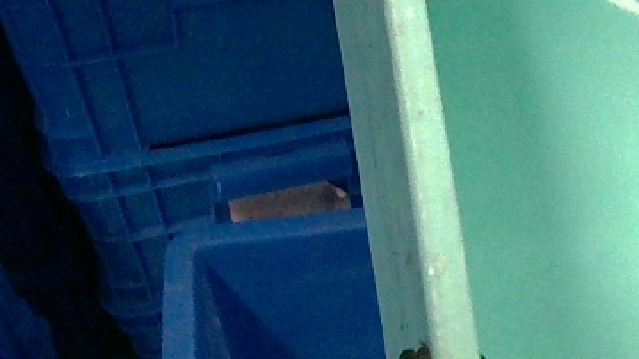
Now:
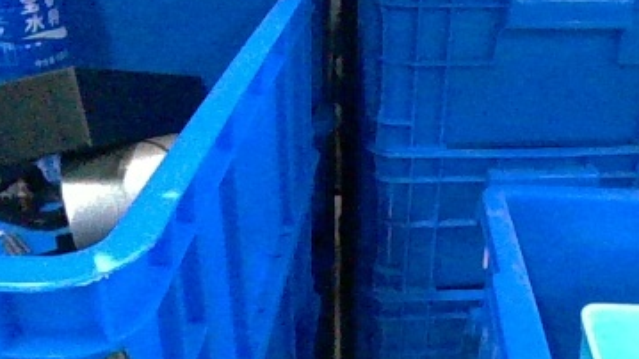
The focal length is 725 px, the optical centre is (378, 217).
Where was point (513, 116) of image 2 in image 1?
[226, 101]
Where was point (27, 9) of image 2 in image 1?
out of view
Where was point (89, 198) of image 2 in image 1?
out of view
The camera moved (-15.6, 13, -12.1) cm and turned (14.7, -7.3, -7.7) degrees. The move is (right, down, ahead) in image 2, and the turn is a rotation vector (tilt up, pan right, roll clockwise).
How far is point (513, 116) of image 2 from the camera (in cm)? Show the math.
In image 1: (226, 101)
Lens distortion: small
With the camera's turn undone = (226, 101) rotated by (-14.7, 7.3, 7.7) degrees = (326, 276)
Parallax in x = 326 − 513 = -187 px
Pixels from centre = 326 − 378 = -52 px
Depth = (focal length × move right − pixels from centre × move ahead) / parallax = (725 × (-15.6) − (-52) × (-12.1)) / (-187) = (-11310 − 629.2) / (-187) = -11939.2 / (-187) = 63.8 cm
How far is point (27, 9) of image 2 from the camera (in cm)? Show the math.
In image 1: out of view, so can't triangulate
Estimated depth ≈ 50.9 cm
